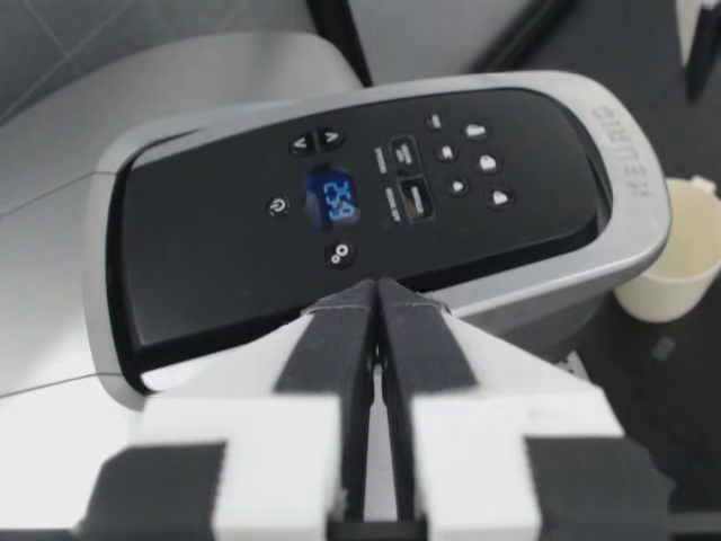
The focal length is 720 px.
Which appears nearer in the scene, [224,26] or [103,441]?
[103,441]

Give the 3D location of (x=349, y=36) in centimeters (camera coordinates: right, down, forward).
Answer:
(-2.2, -15.3, 47.9)

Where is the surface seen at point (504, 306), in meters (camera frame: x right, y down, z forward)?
(0.041, 0.013, 0.243)

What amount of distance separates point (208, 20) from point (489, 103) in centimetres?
21.1

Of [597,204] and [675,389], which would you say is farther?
[675,389]

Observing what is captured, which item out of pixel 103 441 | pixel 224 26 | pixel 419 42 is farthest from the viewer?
pixel 419 42

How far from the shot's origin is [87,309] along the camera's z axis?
0.258m

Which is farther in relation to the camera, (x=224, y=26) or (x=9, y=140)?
(x=224, y=26)

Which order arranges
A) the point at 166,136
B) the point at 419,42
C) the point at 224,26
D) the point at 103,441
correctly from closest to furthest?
1. the point at 103,441
2. the point at 166,136
3. the point at 224,26
4. the point at 419,42

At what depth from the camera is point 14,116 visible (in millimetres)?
356

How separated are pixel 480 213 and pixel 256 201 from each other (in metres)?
0.082

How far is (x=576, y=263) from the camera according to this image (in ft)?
0.809

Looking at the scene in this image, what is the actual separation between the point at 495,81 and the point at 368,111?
0.053 m

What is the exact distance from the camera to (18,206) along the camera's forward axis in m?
0.293

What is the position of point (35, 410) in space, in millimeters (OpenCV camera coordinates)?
(-119, 50, 246)

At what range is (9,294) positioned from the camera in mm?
271

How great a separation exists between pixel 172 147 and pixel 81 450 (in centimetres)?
12.3

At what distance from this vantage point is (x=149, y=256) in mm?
263

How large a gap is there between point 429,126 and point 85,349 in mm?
148

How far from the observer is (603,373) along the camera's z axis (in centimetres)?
52.4

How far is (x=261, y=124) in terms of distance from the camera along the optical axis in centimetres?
28.8

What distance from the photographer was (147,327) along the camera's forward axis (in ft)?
0.817

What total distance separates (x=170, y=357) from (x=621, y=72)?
0.509 meters
